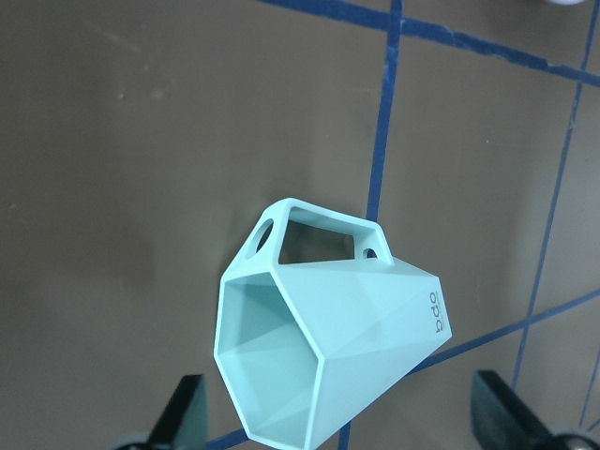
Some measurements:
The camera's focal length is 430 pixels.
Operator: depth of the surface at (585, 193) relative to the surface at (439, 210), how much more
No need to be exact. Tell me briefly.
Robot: Estimated 14 centimetres.
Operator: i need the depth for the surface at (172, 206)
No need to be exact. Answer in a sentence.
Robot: I'd estimate 20 centimetres.
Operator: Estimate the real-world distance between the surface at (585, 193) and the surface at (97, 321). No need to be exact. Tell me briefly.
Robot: Around 47 centimetres.
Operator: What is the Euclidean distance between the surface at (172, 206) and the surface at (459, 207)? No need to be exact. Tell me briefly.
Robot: Close to 22 centimetres.
